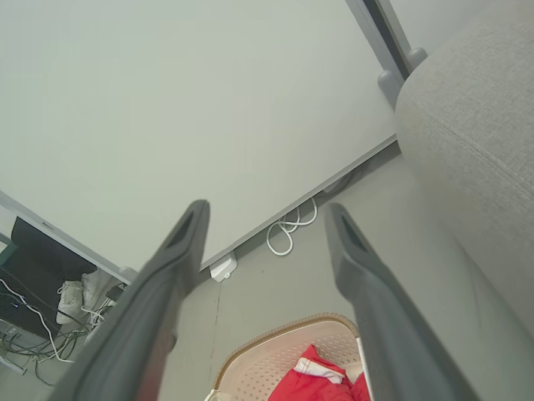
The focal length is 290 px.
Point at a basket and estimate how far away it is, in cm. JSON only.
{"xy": [251, 373], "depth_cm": 54.3}
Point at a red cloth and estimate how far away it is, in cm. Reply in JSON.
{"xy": [305, 394], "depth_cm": 44.4}
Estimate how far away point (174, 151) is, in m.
0.745
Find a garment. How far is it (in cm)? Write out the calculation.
Pixel: (49, 253)
Edges: (12, 230), (82, 274)
Span in pixels = sqrt((82 - 12)^2 + (274 - 230)^2) = 83 px
Real span ≈ 41.0 cm
Depth = focal length * real span / span in pixels = 290 * 41.0 / 83 = 143.3 cm
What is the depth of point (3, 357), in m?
1.572
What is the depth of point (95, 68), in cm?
62.1
